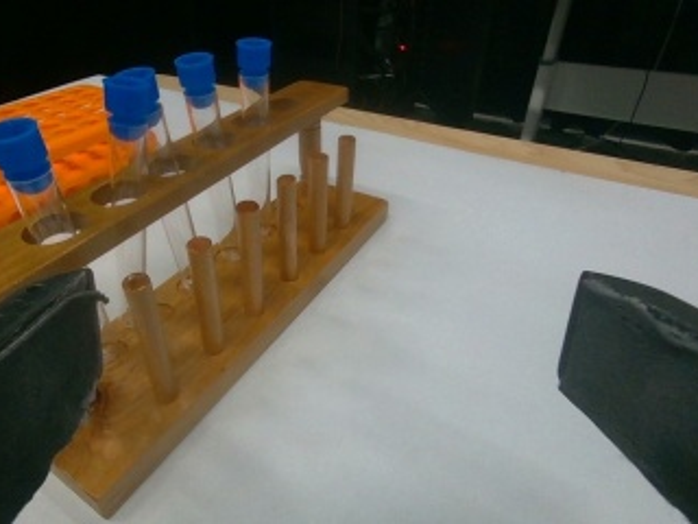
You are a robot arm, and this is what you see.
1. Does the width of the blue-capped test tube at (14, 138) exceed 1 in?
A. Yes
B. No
B
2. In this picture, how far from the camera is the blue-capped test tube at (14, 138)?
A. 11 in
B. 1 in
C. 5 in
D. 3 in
C
